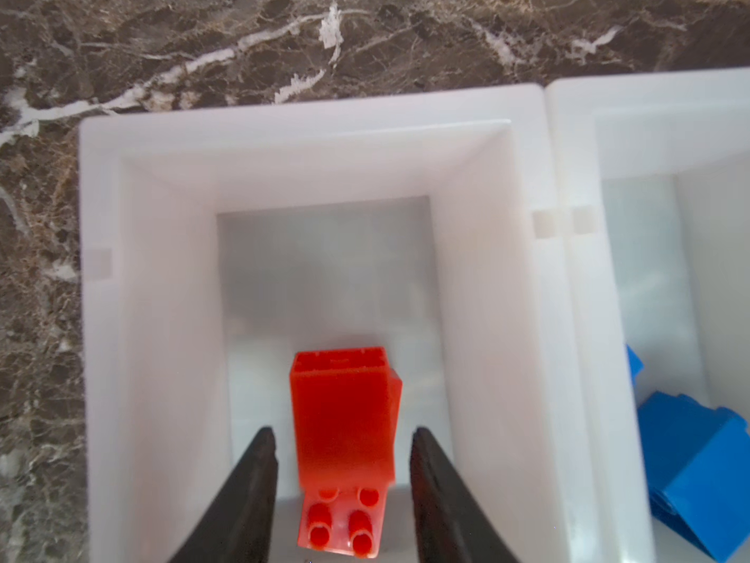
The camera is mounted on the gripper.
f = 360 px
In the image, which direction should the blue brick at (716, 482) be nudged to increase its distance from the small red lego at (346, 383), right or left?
Right
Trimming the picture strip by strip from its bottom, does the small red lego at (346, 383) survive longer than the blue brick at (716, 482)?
Yes
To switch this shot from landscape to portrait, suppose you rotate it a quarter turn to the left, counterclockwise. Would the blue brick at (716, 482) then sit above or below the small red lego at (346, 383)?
Above
